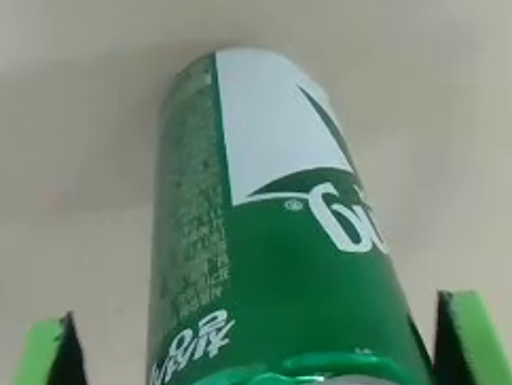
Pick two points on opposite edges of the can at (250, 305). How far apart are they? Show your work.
Actual size ≈ 4.4 cm
Endpoints: (151, 305), (405, 305)
Apparent size = 405 - 151 = 254 px
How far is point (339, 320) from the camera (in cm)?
11.3
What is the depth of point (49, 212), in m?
0.24
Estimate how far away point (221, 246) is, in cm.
13.4
